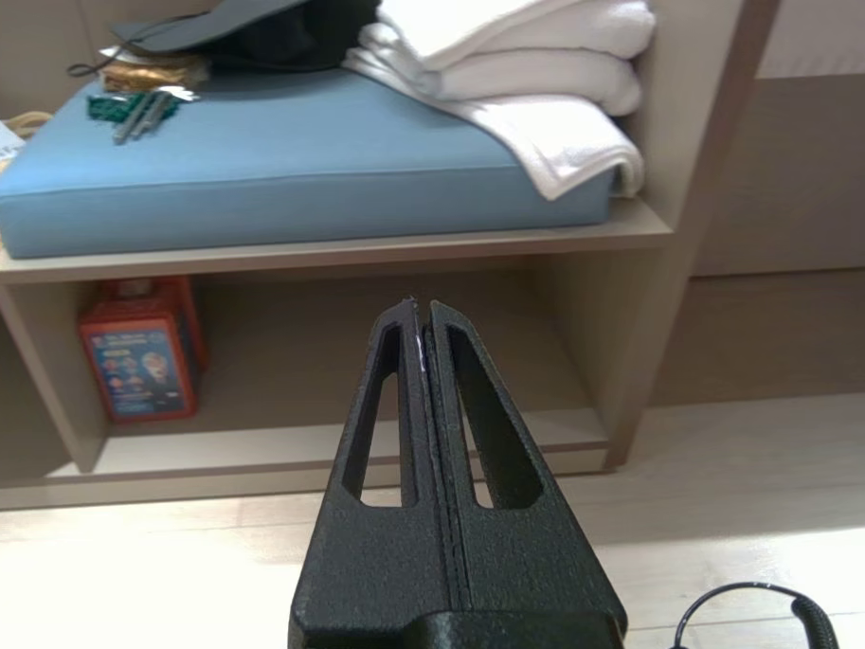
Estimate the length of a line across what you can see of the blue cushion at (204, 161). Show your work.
Actual size ≈ 56.2 cm
Edge pixels: (1, 174), (501, 144)
Size in pixels = √((501 − 1)² + (174 − 144)²) = 501 px
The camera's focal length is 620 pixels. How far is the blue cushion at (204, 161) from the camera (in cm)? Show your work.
Distance = focal length × actual size ÷ size in pixels = 620 × 56.2 ÷ 501 = 69.5 cm
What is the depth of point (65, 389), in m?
0.84
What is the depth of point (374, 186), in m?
0.69
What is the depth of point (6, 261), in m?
0.70
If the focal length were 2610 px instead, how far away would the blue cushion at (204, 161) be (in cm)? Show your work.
Distance = focal length × actual size ÷ size in pixels = 2610 × 56.2 ÷ 501 = 292.8 cm
